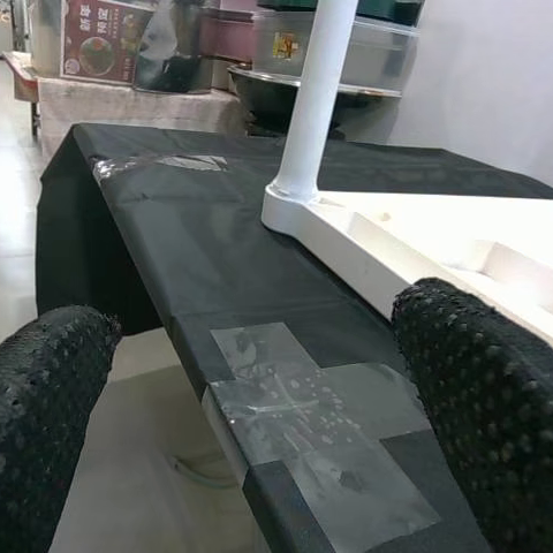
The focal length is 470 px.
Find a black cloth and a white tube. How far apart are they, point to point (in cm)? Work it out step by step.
Black cloth: pixel (165, 244), depth ≈ 39.5 cm
White tube: pixel (295, 183), depth ≈ 43.6 cm
Gap across the image ≈ 13.0 cm
Depth gap = 43.6 - 39.5 = 4.1 cm
Total distance = sqrt(gap across the image^2 + depth gap^2) = sqrt(13.0^2 + 4.1^2) = 13.6 cm
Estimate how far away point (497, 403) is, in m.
0.07
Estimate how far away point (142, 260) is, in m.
0.38
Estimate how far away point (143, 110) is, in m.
1.24
